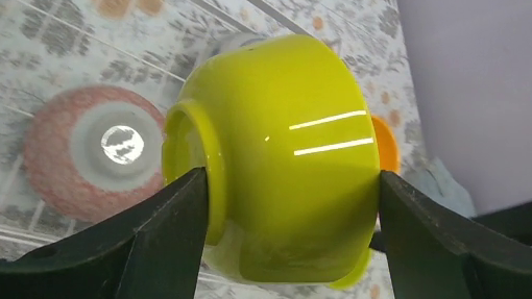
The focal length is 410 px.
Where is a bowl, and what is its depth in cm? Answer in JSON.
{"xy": [270, 115], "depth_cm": 13.2}
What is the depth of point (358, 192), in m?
0.137
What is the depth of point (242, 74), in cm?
14.2
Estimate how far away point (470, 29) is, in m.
0.685
